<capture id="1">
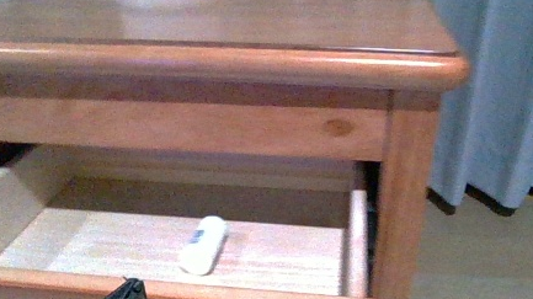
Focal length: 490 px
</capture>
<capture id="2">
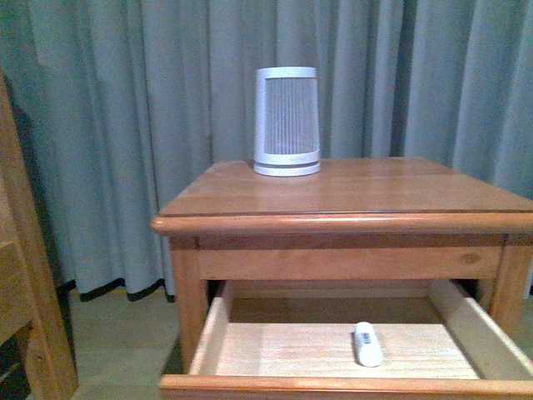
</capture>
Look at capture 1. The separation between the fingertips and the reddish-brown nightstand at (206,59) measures 293 millimetres.
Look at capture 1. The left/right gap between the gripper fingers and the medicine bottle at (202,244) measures 103 millimetres left.
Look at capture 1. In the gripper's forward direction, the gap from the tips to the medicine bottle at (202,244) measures 296 millimetres.
